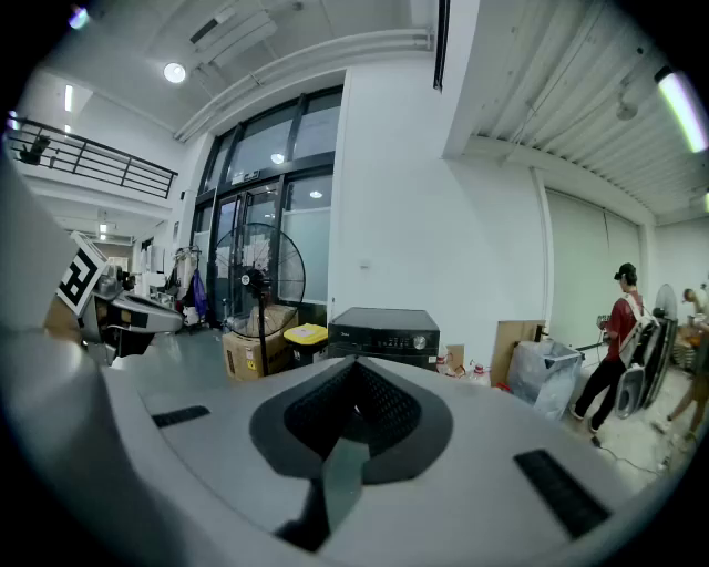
The actual distance between the point at <484, 158> and the point at <404, 297> is close to 5.8ft.
Relative to the camera, the point at <451, 256> sits at a depth of 4.7ft.
The estimated depth of the point at <404, 297> from the camera is 5.0ft.
Looking through the camera, the point at <347, 176> is about 5.5ft away.
The 3D distance between the point at <451, 256> and the point at <347, 176> comes to 4.5ft.
The depth gap between the point at <432, 328> and the farther point at <378, 274> is 2.6ft.
